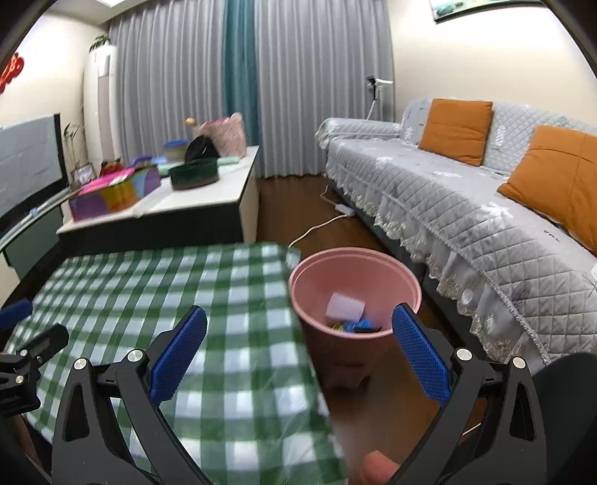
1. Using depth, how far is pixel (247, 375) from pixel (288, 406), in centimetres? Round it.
about 6 cm
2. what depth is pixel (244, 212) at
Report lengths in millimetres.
about 518 mm
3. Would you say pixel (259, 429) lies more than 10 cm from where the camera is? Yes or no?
yes
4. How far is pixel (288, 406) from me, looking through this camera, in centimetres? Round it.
about 19 cm
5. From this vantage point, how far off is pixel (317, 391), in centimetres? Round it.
about 22 cm
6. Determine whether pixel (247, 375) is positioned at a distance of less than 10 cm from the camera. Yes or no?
no
